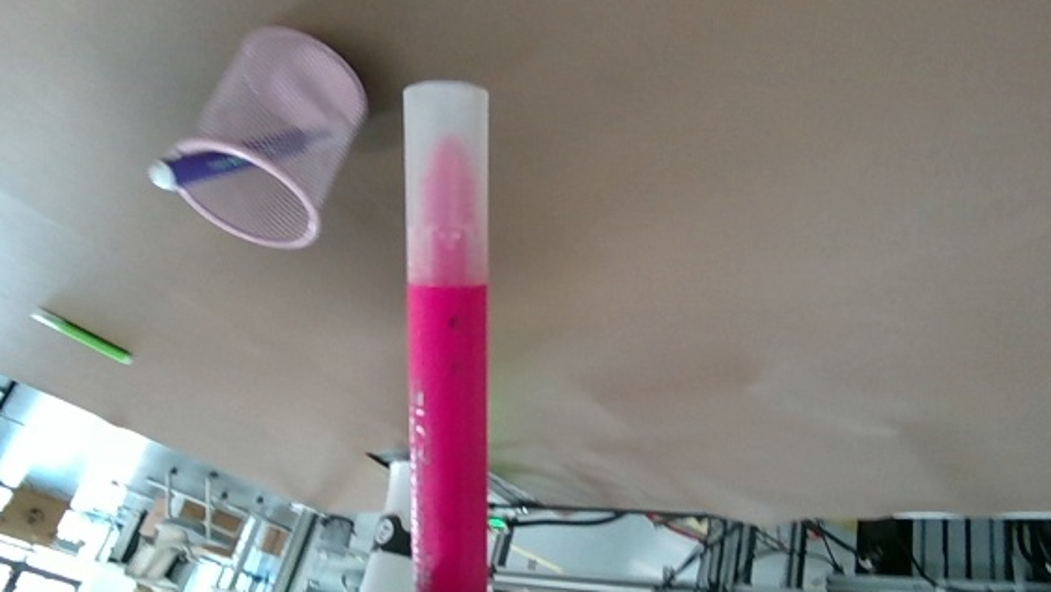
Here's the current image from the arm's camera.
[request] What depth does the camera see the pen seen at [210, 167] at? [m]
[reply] 0.410 meters
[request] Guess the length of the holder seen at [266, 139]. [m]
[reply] 0.132 meters
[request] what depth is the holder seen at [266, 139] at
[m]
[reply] 0.398 meters
